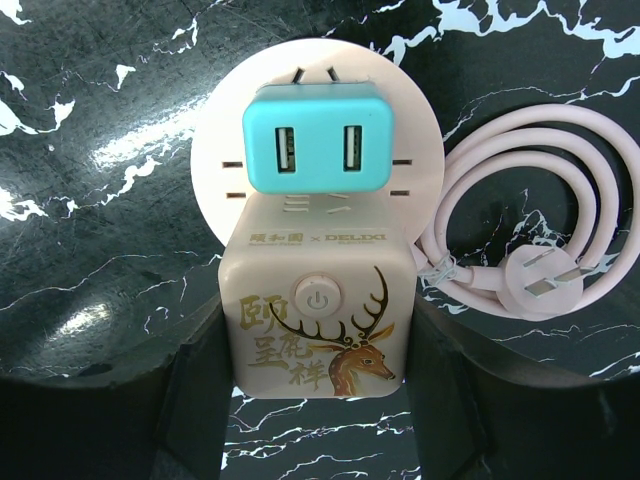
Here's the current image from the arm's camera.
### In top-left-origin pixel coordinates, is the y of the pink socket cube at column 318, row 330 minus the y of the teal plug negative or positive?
positive

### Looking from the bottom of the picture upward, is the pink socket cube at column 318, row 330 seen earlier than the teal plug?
yes

